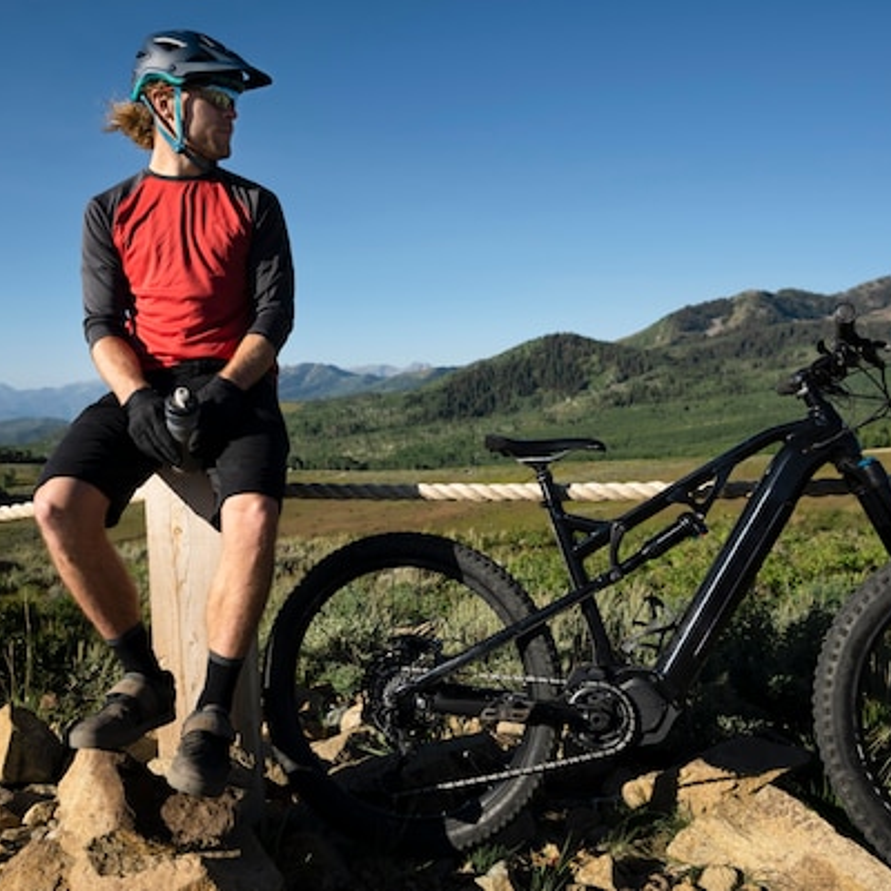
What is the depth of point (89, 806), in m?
2.176
